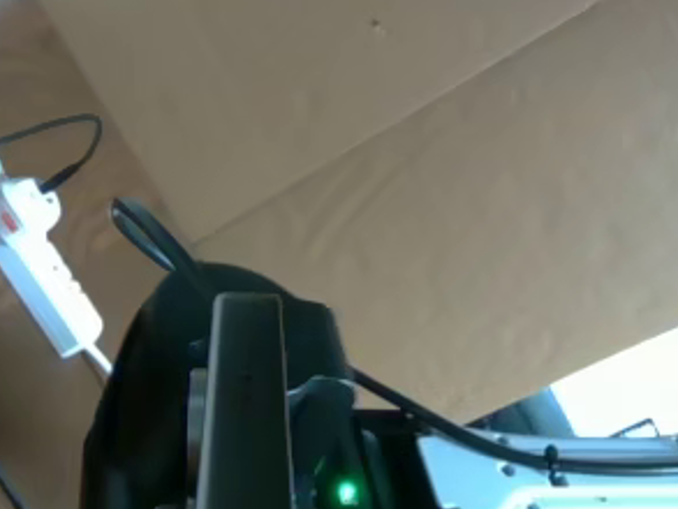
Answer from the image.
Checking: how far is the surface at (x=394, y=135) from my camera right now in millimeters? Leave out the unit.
973
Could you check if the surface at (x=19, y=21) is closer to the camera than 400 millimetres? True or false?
false
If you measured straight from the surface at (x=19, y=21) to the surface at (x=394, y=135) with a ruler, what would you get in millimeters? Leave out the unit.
489
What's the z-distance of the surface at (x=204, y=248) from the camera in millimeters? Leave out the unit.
1032
